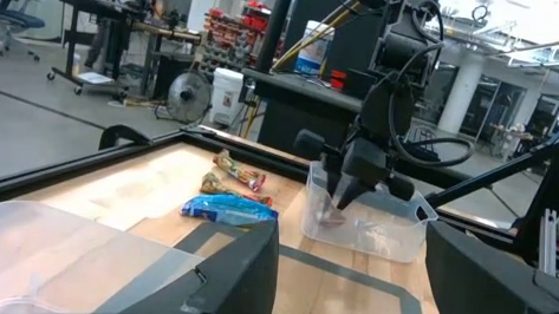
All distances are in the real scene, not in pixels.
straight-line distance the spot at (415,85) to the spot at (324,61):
1.67 metres
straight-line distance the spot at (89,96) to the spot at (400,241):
3.46 metres
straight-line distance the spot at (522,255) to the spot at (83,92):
3.59 metres
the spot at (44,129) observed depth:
2.63 metres
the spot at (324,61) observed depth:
2.07 metres
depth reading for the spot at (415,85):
0.45 metres
